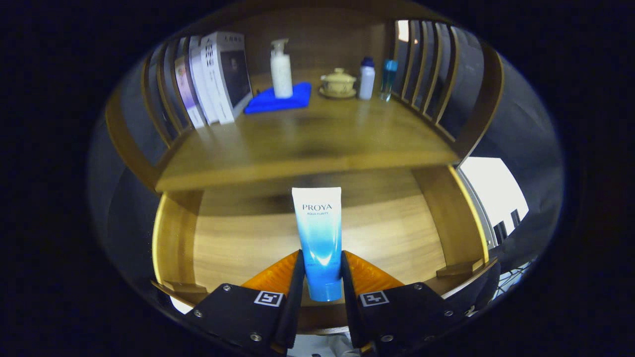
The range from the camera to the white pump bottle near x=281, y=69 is 0.25m.
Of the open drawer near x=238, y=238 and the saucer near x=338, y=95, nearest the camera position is the open drawer.
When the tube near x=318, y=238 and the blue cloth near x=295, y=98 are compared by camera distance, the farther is the blue cloth.
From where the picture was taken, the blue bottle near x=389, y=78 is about 0.30m away.
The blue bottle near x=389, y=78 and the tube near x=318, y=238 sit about 0.43m from each other.
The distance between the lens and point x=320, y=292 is 0.12m.
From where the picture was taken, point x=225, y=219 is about 0.27m away.
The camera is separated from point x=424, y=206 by 0.29m.
